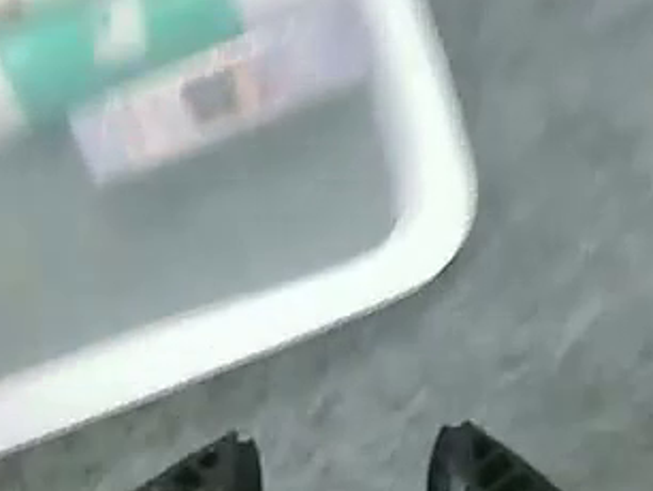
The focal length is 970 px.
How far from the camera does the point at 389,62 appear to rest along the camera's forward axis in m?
0.217

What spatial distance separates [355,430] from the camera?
0.713 ft

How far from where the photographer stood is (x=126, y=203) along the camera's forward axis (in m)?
0.211

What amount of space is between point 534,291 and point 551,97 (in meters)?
0.044

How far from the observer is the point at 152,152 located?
0.212 m

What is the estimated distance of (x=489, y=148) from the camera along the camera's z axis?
220mm

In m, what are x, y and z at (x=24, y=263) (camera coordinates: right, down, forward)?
(-0.065, 0.004, 0.209)

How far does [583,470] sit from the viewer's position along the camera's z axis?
0.224 m

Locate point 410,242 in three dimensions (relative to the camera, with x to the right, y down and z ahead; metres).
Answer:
(0.019, -0.001, 0.215)

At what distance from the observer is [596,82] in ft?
0.731

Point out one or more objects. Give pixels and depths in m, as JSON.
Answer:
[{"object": "glue stick", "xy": [126, 30], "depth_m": 0.211}]

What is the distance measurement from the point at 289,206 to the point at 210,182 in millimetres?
18

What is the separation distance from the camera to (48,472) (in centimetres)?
21.0

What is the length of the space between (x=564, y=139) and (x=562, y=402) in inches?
2.37

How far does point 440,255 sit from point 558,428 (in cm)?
5.1
